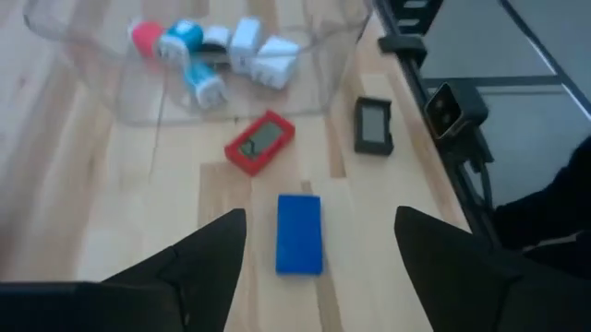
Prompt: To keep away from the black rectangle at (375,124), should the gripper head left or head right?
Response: Left

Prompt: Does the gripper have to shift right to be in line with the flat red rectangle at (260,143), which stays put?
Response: No

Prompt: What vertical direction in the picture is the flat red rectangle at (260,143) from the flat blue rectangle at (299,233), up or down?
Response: Up

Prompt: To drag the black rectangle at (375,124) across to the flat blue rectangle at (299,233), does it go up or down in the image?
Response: Down

